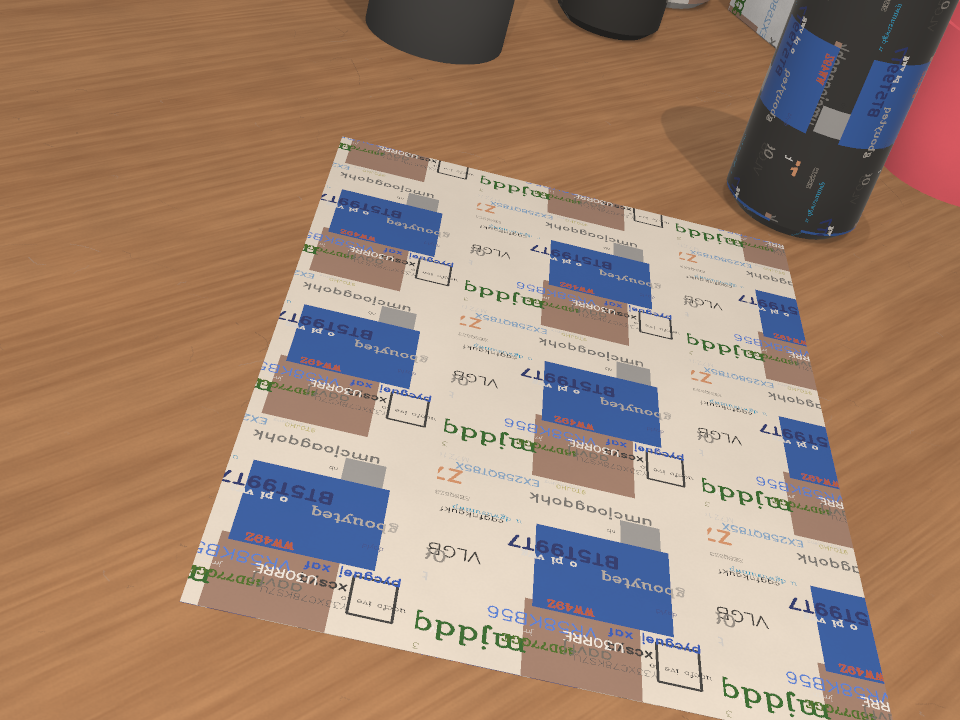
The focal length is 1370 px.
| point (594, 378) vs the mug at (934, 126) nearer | point (594, 378) |
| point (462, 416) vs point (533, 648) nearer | point (533, 648) |
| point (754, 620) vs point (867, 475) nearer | point (754, 620) |
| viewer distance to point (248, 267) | 51.8 centimeters |
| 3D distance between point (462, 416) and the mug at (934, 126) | 36.6 centimeters |
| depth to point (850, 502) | 48.7 centimeters |
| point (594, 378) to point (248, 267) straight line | 13.7 centimeters |
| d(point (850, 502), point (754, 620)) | 8.3 centimeters |
